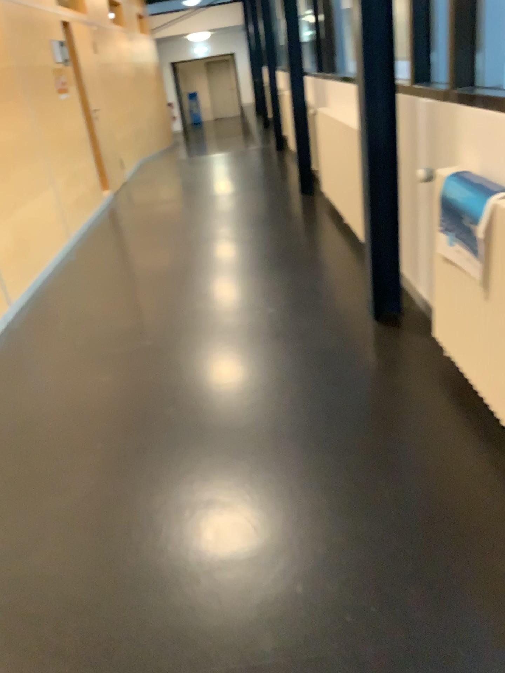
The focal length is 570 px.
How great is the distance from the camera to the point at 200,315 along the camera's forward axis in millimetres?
3439

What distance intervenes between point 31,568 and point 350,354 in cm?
164

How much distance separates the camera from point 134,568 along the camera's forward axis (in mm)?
1731

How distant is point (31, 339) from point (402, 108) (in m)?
2.47

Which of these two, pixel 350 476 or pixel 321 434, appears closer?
pixel 350 476

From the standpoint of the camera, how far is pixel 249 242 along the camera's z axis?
15.2 feet

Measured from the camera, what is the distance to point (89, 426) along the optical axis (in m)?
2.49

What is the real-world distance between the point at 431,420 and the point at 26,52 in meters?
4.23

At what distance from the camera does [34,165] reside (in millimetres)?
4414

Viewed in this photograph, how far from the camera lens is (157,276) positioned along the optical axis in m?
4.23

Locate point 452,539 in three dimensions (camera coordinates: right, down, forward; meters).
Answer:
(0.59, 0.62, 1.67)

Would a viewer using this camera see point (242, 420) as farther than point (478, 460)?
Yes

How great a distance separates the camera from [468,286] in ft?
7.04

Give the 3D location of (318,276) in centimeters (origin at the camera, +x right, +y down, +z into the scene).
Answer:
(44, -35, 374)

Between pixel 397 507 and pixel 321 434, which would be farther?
pixel 321 434

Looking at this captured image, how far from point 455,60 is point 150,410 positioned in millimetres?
1975

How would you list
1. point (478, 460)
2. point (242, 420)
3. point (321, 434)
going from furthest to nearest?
1. point (242, 420)
2. point (321, 434)
3. point (478, 460)

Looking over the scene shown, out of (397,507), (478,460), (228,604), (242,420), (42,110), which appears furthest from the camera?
(42,110)

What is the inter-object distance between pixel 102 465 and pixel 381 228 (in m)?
1.75

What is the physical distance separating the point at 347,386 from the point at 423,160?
44.1 inches

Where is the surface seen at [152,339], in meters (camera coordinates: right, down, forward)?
(-0.56, 0.06, 3.23)

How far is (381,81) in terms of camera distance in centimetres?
253

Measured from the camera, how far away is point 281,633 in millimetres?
1467
